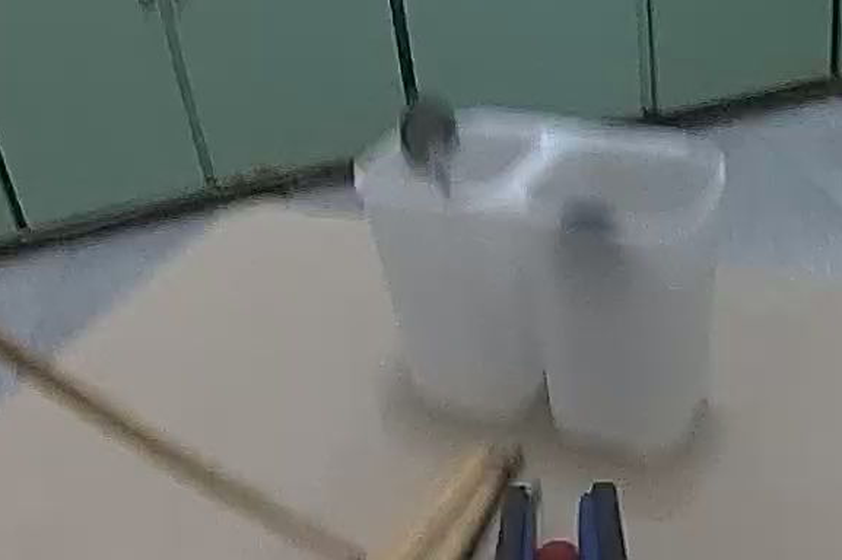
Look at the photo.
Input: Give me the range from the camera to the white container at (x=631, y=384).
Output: Estimated at 370 mm.
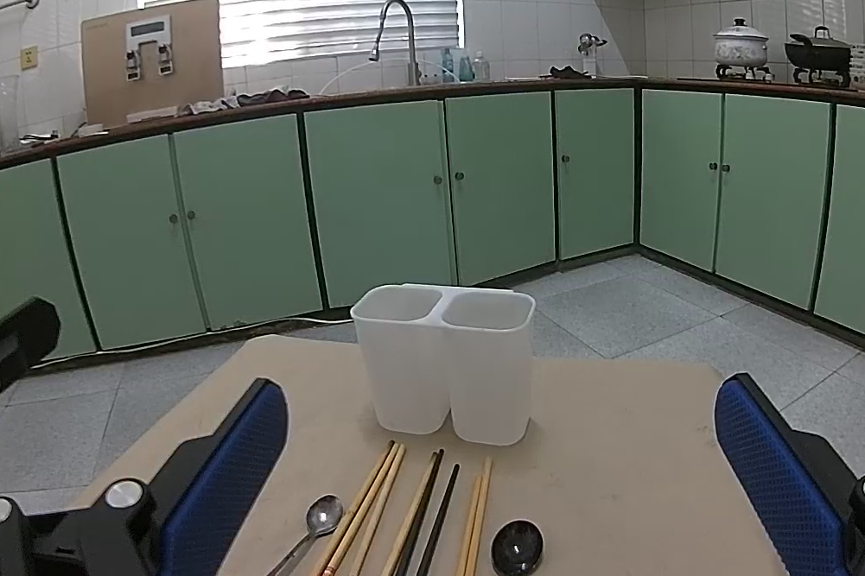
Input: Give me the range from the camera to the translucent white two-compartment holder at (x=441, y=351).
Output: Estimated at 419 mm.
